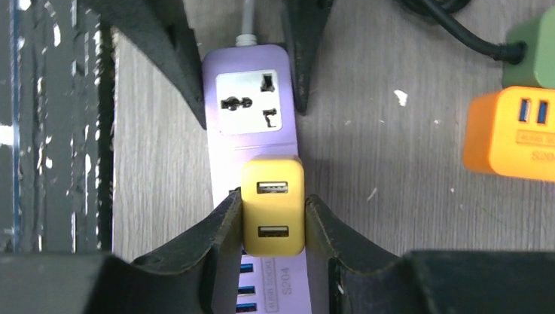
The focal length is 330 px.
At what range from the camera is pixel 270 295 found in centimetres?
17.5

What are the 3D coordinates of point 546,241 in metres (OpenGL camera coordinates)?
(0.170, -0.053, -0.202)

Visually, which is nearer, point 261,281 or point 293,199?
point 293,199

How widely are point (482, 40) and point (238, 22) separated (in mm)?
147

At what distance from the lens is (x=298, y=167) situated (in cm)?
12.9

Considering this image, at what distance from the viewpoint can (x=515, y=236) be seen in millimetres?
203

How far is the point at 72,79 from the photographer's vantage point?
22.4 cm

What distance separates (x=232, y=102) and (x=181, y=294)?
0.434 feet

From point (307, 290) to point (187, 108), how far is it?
137 millimetres

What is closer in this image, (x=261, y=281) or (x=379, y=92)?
(x=261, y=281)

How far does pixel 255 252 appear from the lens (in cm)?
13.1

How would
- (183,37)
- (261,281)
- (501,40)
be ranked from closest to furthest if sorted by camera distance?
(183,37)
(261,281)
(501,40)

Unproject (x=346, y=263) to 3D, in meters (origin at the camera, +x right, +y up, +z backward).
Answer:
(0.015, -0.023, -0.071)

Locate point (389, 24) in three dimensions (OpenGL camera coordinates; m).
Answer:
(0.071, 0.084, -0.207)

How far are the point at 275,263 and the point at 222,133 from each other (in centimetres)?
7.6

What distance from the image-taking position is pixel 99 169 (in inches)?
8.89

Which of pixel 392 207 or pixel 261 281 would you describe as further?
pixel 392 207

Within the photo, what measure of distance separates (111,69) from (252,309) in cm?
18.2

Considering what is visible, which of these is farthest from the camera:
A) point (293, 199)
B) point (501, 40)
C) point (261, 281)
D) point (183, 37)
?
point (501, 40)

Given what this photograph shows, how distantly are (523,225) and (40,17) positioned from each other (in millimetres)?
349

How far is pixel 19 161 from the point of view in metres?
0.23

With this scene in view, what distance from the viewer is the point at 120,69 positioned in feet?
0.73

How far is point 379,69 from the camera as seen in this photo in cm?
20.8
